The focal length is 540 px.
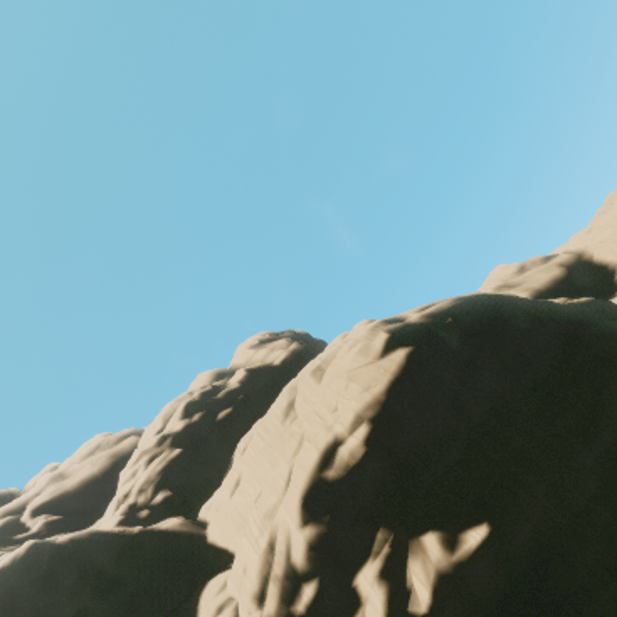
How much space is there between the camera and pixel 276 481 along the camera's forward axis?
37140mm

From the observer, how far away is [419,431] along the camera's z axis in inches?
1373

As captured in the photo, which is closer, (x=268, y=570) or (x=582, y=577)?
(x=582, y=577)

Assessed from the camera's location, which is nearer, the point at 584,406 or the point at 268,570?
the point at 268,570

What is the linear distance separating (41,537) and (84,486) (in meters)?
7.67

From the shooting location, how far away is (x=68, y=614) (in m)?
44.3

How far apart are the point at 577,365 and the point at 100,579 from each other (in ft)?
135

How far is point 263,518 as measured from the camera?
3546cm

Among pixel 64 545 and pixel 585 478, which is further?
pixel 64 545

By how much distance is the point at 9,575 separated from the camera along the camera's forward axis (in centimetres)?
4547

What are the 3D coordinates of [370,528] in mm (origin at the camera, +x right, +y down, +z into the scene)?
(3793, 13115, 31708)

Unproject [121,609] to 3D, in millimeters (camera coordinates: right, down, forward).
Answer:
(-14234, 23272, 42510)

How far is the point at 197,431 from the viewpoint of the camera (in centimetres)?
5830

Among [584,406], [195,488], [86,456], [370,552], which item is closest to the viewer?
[370,552]

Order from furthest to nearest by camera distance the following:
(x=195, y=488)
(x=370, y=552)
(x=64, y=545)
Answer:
(x=195, y=488) > (x=64, y=545) > (x=370, y=552)

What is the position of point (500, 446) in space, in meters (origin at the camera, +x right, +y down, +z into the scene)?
(12.21, 8.75, 33.21)

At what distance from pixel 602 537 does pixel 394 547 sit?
37.4ft

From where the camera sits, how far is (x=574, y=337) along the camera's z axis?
4026 centimetres

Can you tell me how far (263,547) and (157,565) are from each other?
14731 mm

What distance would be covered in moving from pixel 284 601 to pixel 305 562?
7.89 ft

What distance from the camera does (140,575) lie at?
1746 inches

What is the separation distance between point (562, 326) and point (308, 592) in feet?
91.6

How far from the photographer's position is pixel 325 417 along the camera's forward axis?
38084 mm
